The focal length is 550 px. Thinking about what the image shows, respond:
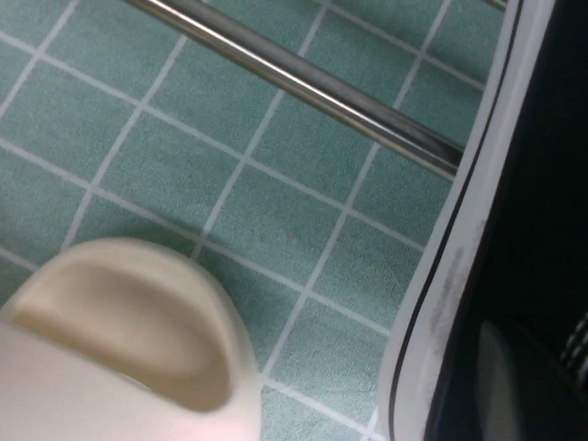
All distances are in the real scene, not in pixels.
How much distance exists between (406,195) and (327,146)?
0.042 m

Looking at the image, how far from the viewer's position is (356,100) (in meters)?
0.177

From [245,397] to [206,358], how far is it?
2.0 cm

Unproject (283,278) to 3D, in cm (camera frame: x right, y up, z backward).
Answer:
(-0.5, -2.5, -23.9)

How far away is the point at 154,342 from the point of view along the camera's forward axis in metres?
0.207

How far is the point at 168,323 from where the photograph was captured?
21.0 centimetres

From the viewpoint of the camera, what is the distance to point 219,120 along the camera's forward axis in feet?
0.811

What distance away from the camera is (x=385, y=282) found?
242 millimetres

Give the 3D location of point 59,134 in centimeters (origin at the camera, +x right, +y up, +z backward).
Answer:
(-10.1, 3.7, -24.1)

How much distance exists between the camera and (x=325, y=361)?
9.28 inches

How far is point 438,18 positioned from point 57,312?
209 millimetres

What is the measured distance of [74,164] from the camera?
239 mm

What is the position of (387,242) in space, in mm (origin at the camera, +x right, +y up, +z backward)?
(41, -10, -245)

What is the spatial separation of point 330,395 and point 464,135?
0.428 ft

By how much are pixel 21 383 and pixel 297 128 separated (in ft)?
0.485

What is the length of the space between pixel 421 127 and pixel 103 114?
14.1cm

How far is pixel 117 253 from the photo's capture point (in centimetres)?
21.3

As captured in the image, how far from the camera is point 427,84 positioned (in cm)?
25.7
